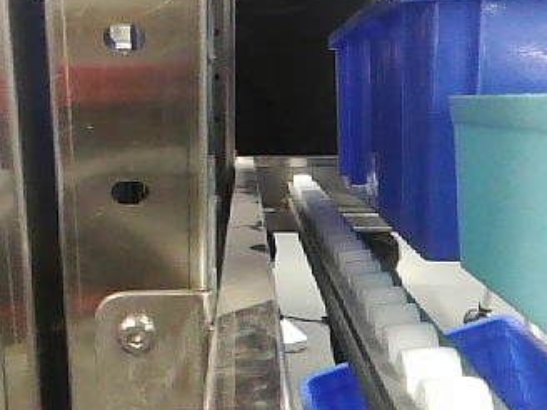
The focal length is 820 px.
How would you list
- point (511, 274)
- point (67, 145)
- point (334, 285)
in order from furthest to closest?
point (334, 285)
point (511, 274)
point (67, 145)

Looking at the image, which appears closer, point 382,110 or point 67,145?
point 67,145

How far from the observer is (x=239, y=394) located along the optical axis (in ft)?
0.814

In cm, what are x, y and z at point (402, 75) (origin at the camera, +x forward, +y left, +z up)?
(54.1, -8.3, 8.3)

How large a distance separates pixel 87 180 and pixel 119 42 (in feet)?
0.147

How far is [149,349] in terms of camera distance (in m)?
0.283

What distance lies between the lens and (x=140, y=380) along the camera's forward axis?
0.286 meters

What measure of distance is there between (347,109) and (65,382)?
57.1cm

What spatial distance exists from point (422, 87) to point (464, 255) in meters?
0.105

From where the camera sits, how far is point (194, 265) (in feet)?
0.911

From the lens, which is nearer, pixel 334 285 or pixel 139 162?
pixel 139 162

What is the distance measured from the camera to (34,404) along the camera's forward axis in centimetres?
28.0

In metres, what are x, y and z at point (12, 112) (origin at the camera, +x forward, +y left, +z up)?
(0.250, 0.080, 0.029)

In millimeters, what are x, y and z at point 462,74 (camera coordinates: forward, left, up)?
(496, -111, 77)

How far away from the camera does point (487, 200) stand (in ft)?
1.447

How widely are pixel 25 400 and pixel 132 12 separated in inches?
5.37

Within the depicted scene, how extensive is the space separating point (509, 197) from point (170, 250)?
19.7 cm

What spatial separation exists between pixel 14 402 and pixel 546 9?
357 mm

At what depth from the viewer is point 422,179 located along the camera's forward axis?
0.518 metres

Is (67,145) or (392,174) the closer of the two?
(67,145)

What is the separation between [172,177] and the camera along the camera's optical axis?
0.265 metres

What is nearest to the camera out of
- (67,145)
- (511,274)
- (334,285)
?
(67,145)

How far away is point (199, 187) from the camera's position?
0.880ft
